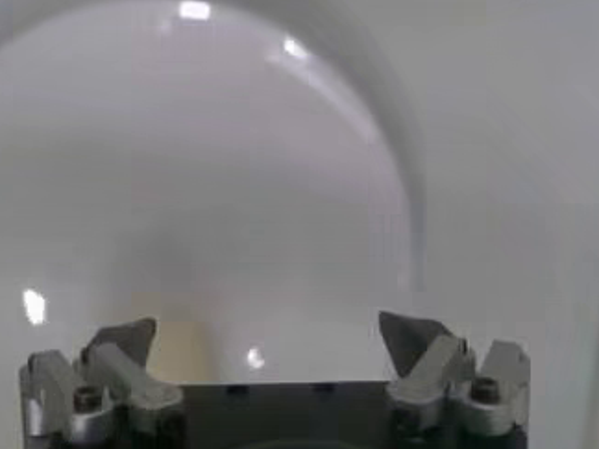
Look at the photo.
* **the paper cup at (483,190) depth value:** No paper cup in this image.
* **estimated depth of pixel (366,206):** 0.416 meters.
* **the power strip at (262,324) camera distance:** Not visible.
